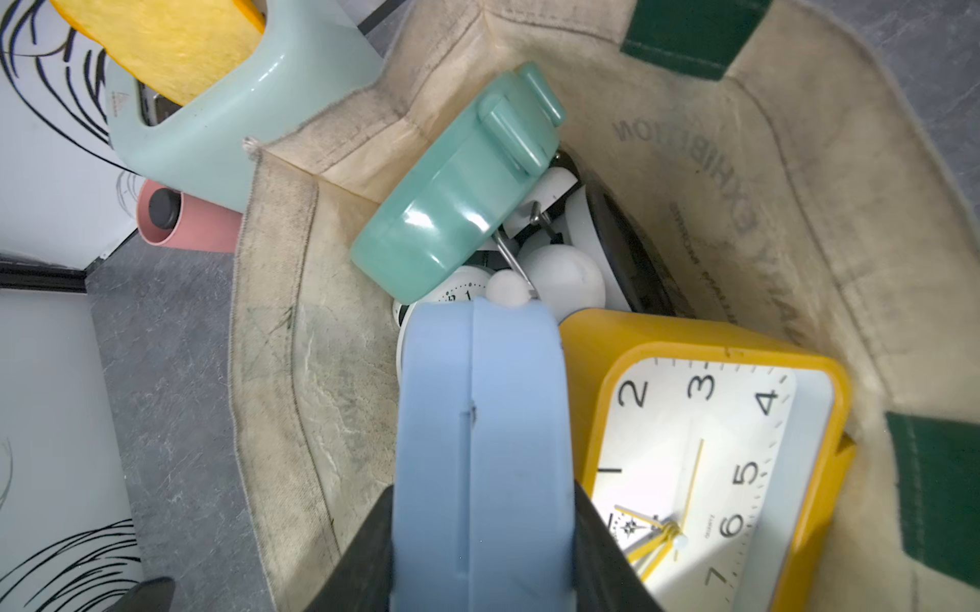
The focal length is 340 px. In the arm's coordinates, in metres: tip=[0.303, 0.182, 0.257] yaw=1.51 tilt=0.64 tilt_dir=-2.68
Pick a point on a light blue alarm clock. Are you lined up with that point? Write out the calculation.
Light blue alarm clock: at (483, 424)
Where the gripper would land if lowered vertically: (482, 500)
Offset right in the picture ≈ 0.008 m
Offset up in the picture ≈ 0.025 m
Picture right, in the arm's axes = (cos(yaw), sin(yaw)) = (cos(1.51), sin(1.51)) = (0.061, 0.998)
Picture up, in the arm's axes = (-sin(yaw), cos(yaw)) = (-0.998, 0.061)
Move = offset right × picture right + offset up × picture up = 0.008 × (0.061, 0.998) + 0.025 × (-0.998, 0.061) = (-0.024, 0.010) m
New position = tip + move = (0.303, 0.182) + (-0.024, 0.010) = (0.279, 0.192) m
Distance to move = √((-0.024)² + 0.010²) = 0.026 m
Lined up (within 0.02 m)? 0.026 ≥ 0.02, so no
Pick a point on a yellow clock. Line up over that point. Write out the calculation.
Yellow clock: at (705, 435)
Where the gripper would land if lowered vertically: (482, 500)
Offset right in the picture ≈ 0.066 m
Offset up in the picture ≈ 0.010 m
Picture right, in the arm's axes = (cos(yaw), sin(yaw)) = (cos(1.51), sin(1.51)) = (0.061, 0.998)
Picture up, in the arm's axes = (-sin(yaw), cos(yaw)) = (-0.998, 0.061)
Move = offset right × picture right + offset up × picture up = 0.066 × (0.061, 0.998) + 0.010 × (-0.998, 0.061) = (-0.006, 0.066) m
New position = tip + move = (0.303, 0.182) + (-0.006, 0.066) = (0.297, 0.248) m
Distance to move = √((-0.006)² + 0.066²) = 0.066 m
Lined up before the move (within 0.02 m)? 0.066 ≥ 0.02, so no
